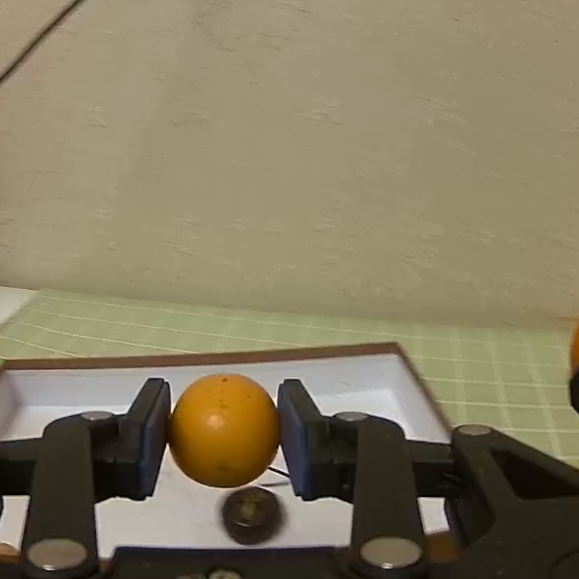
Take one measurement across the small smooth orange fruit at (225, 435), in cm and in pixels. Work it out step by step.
Actual size: about 3.1 cm
Edge pixels: (225, 373), (225, 489)
Size in the image = 489 - 373 = 116 px
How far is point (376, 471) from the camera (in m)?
0.08
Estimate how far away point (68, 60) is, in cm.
61.3
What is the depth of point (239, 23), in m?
0.55
